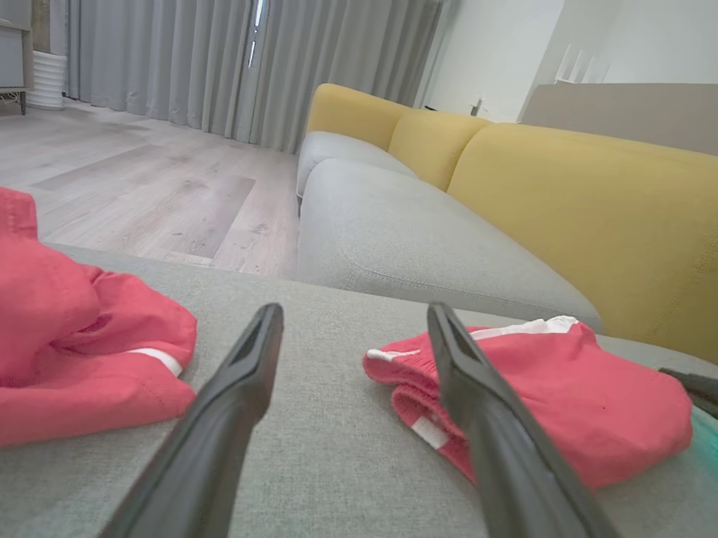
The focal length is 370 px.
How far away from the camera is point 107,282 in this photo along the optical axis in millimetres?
220

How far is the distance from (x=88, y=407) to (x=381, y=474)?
14.5 cm

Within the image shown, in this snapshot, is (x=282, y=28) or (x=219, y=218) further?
(x=282, y=28)

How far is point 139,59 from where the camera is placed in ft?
9.747

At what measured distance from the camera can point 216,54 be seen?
3.043 meters

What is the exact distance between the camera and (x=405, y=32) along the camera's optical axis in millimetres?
3189

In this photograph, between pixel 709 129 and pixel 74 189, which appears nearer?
pixel 709 129

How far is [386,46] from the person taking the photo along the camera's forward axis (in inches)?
126.43

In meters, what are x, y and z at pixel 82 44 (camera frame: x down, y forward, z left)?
(-1.780, 2.829, 2.179)

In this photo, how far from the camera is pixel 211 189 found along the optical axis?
1814mm

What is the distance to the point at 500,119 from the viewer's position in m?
1.923

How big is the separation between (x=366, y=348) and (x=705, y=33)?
5.831 ft

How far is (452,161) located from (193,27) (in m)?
2.625

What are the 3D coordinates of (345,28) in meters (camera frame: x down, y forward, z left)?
(-2.014, 3.110, 0.115)

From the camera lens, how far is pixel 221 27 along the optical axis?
2.974 metres

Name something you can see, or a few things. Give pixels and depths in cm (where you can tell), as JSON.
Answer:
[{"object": "folded garment", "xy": [569, 388]}, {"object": "grey sofa seat", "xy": [412, 239], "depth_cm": 69.7}, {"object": "wooden floor", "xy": [135, 186], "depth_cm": 156.1}]

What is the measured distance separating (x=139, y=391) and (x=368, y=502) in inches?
4.91
